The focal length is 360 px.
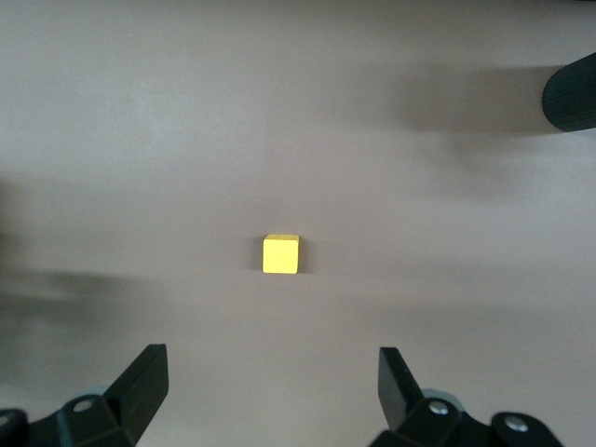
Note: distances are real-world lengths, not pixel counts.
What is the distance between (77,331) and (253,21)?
0.575 metres

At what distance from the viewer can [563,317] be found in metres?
0.569

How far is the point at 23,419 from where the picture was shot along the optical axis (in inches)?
4.79

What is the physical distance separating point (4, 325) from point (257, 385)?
0.441 meters

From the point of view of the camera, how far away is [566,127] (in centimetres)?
50.7

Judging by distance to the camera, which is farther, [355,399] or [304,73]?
[355,399]

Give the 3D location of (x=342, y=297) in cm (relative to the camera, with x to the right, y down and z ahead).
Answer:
(6.7, 11.6, 57.8)

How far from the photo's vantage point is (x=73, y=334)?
0.604 meters

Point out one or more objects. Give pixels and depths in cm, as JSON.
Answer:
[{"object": "block", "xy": [281, 254], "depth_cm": 51.8}]

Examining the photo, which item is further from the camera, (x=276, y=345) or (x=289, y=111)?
(x=276, y=345)

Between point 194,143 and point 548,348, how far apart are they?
652mm

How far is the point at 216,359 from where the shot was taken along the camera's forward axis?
1.970 ft

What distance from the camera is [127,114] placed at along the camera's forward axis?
1.808 ft

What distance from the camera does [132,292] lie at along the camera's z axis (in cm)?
59.0

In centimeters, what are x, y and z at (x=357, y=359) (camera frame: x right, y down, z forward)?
(9.3, 22.2, 59.1)

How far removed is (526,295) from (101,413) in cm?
62.4

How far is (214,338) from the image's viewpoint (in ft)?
1.953

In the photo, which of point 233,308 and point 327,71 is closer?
point 327,71
